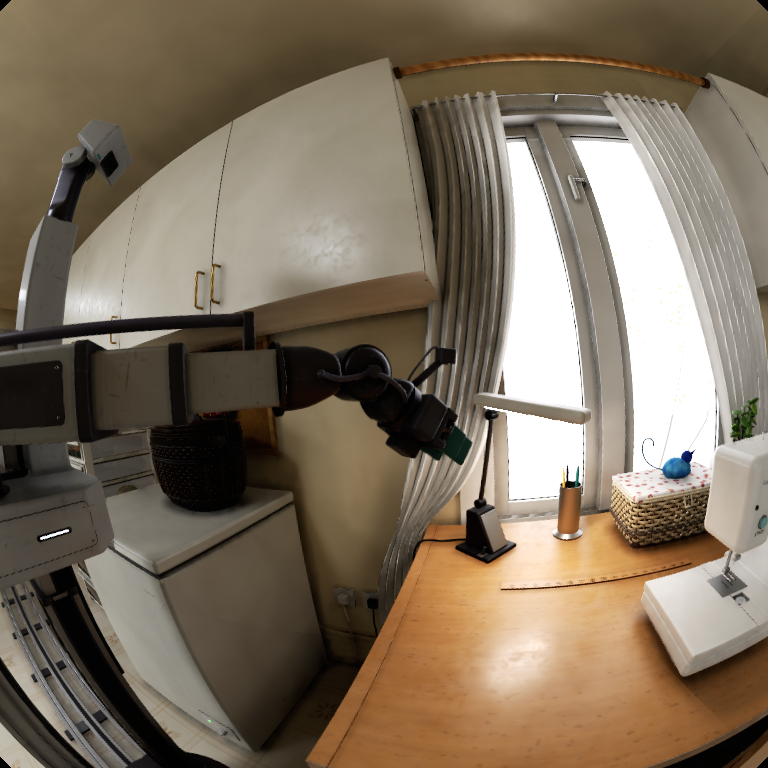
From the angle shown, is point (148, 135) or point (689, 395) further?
point (689, 395)

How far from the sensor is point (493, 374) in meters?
0.84

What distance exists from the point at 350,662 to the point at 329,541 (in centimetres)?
64.2

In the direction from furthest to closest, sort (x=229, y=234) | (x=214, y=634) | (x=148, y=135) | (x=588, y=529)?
(x=148, y=135)
(x=229, y=234)
(x=588, y=529)
(x=214, y=634)

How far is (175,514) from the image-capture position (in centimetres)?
78.8

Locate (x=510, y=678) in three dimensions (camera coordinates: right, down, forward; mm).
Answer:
(184, 428, 303)

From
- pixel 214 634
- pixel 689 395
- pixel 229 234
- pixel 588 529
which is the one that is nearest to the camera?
pixel 214 634

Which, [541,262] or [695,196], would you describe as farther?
[541,262]

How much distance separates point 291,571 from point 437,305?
1000mm

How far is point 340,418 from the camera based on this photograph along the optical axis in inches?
41.26

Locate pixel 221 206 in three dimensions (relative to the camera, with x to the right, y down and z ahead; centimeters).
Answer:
(-50.2, -54.8, 80.5)

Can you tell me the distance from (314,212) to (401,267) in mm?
280

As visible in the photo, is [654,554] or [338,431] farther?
[338,431]

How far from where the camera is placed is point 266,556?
2.827 feet

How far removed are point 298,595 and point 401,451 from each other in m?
0.94

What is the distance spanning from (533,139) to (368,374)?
1.21 meters

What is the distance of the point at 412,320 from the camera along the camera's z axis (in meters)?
0.97

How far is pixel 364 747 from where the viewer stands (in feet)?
0.69

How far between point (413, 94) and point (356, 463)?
4.823 ft

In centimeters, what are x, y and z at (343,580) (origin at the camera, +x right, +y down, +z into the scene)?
(-15.3, 74.4, 106.1)

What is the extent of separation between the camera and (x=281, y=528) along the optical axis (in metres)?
0.96

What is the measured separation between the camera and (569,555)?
1.987 feet

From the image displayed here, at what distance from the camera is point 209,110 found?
95.8cm
